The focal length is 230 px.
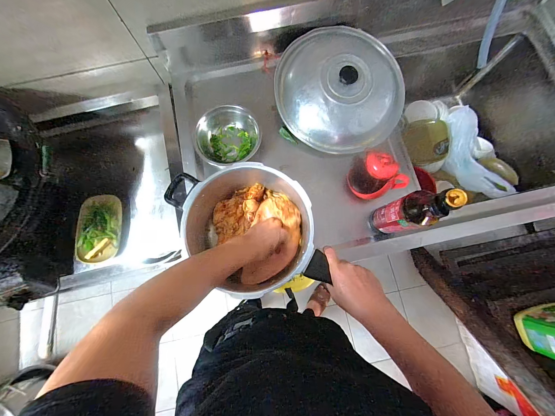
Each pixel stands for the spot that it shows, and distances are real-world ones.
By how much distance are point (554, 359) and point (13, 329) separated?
252.2 centimetres

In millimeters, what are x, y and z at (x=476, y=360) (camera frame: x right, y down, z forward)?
(985, 754, 1156)

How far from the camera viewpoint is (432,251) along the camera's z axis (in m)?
1.24

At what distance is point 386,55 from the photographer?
2.016ft

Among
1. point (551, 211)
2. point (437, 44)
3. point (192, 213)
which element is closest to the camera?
point (192, 213)

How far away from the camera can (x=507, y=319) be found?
87.8 cm

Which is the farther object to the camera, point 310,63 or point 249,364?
point 310,63

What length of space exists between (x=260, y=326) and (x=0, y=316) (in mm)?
1689

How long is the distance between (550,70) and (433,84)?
0.31 m

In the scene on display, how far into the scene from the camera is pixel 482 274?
1.00 metres

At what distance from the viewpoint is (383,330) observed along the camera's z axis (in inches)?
13.41

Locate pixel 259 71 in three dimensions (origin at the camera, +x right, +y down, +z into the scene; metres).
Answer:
(-0.052, -0.391, 0.669)

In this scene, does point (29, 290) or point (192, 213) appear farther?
point (29, 290)

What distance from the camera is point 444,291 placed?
45.33 inches

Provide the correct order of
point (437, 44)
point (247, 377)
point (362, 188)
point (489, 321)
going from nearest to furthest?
point (247, 377)
point (362, 188)
point (437, 44)
point (489, 321)

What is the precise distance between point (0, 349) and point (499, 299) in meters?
2.49

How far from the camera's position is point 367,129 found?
58.8 centimetres

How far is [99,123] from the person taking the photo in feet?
2.62

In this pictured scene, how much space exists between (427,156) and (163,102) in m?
0.89

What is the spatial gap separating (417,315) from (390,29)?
4.592 ft

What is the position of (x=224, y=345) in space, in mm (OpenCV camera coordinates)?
(-88, 227, 387)

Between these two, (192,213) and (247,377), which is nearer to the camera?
(247,377)

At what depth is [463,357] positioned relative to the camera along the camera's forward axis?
1.20 meters
